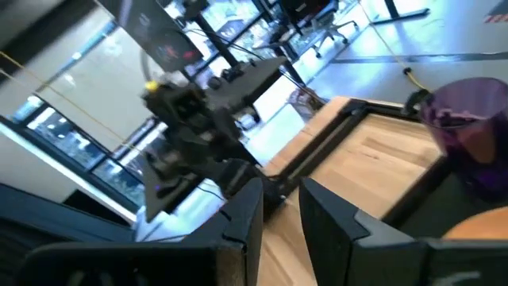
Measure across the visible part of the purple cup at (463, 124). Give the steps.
Physical size ≈ 13.7 cm
Opposite edges: (463, 79), (463, 180)
Size in the image = 180 − 79 = 101 px
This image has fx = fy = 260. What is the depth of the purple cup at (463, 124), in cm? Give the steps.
Distance from the camera = focal length × physical size / size in the image = 260 × 13.7 / 101 = 35.3 cm
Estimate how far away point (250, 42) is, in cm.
344.6
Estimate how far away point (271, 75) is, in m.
0.981
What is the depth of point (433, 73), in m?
1.980
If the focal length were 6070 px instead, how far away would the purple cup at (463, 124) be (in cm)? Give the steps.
Distance from the camera = focal length × physical size / size in the image = 6070 × 13.7 / 101 = 823.4 cm
